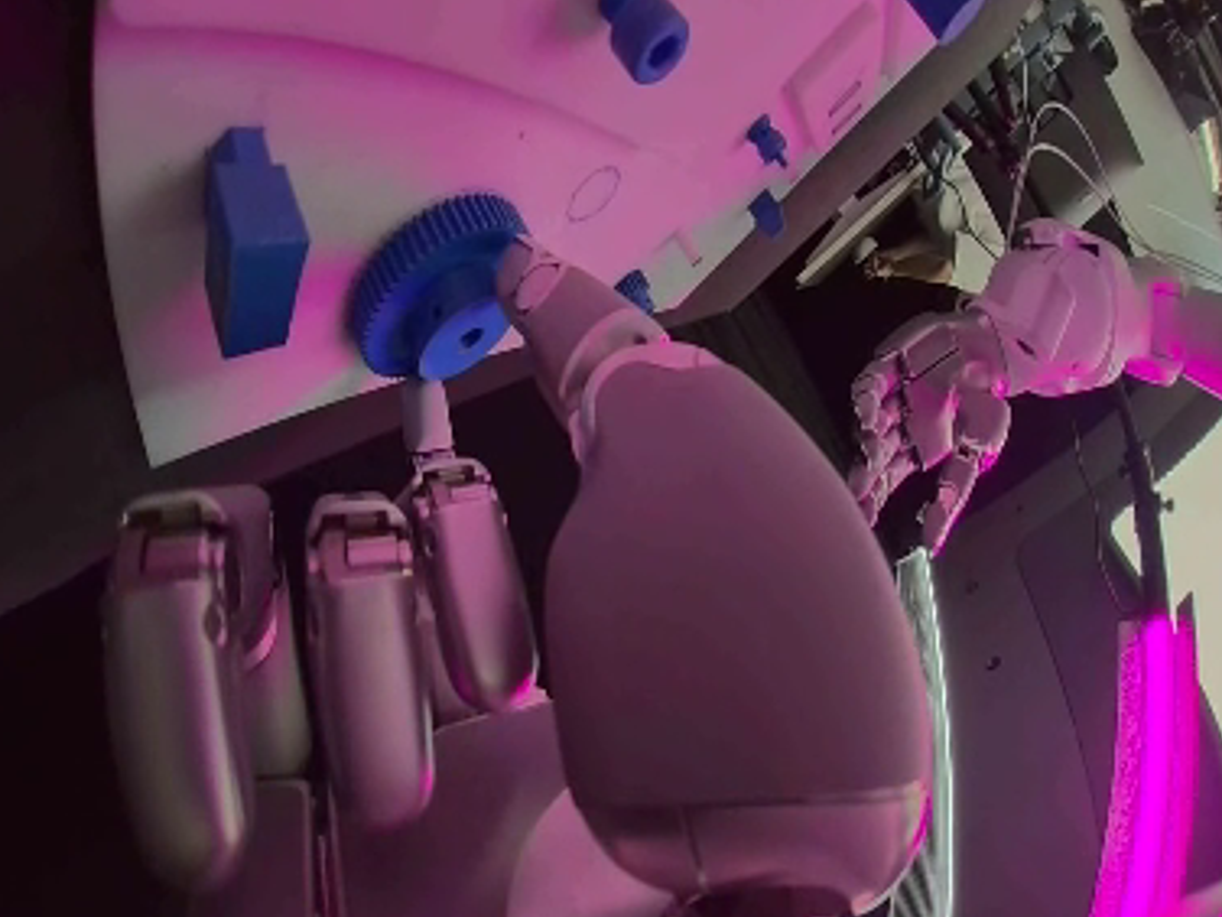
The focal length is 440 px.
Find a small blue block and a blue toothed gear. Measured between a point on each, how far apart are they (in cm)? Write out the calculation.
Small blue block: pixel (255, 232), depth ≈ 5.1 cm
Blue toothed gear: pixel (424, 304), depth ≈ 11.2 cm
Difference across the image ≈ 1.1 cm
Depth difference = 11.2 - 5.1 = 6.1 cm
Straight-line distance = √(difference across the image² + depth difference²) = √(1.1² + 6.1²) = 6.2 cm
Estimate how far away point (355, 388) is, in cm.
15.2
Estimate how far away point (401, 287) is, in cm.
10.4
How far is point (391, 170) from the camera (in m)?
0.086
